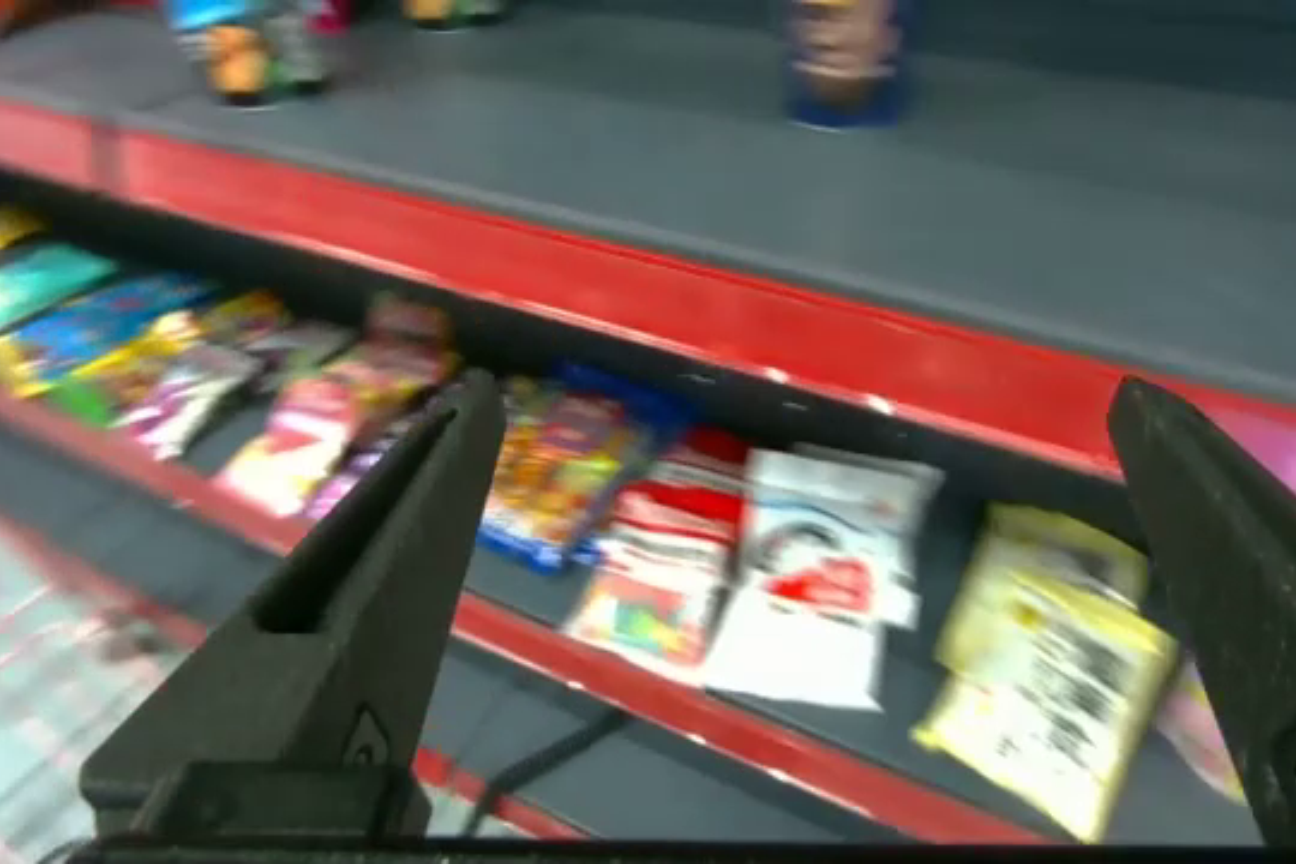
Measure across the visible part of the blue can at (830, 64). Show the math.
Physical span ≈ 5.9 cm
Edges: (790, 64), (903, 64)
Span in the image = 903 − 790 = 113 px
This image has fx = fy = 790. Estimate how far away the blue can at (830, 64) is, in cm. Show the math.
Depth = focal length × physical span ÷ span in the image = 790 × 5.9 ÷ 113 = 41.2 cm
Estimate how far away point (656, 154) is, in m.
0.416
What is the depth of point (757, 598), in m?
0.659
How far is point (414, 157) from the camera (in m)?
0.407
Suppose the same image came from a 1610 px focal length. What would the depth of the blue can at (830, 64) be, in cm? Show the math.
Depth = focal length × physical span ÷ span in the image = 1610 × 5.9 ÷ 113 = 84.1 cm
